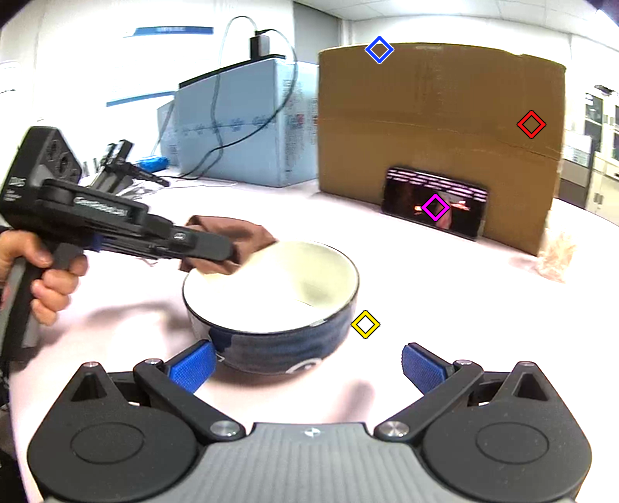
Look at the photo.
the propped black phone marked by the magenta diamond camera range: 40.0 centimetres
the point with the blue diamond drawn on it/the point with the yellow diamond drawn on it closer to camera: the point with the yellow diamond drawn on it
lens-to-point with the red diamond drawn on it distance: 26.6 centimetres
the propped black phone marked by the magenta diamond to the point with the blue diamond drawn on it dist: 28.4 centimetres
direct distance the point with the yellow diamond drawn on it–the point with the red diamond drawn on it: 35.5 centimetres
